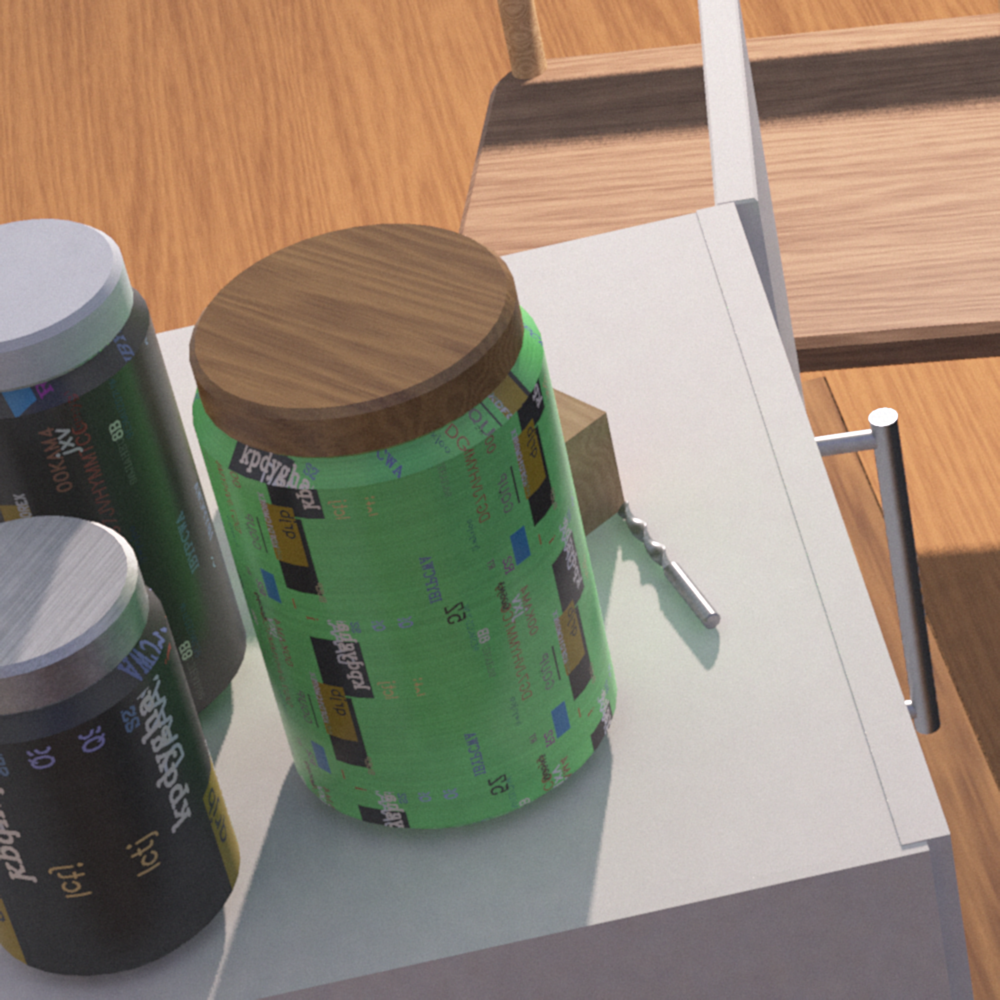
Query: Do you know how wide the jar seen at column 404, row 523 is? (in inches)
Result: 3.5 in
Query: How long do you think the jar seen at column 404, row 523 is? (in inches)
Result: 6.1 in
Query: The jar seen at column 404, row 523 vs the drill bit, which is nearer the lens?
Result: The jar
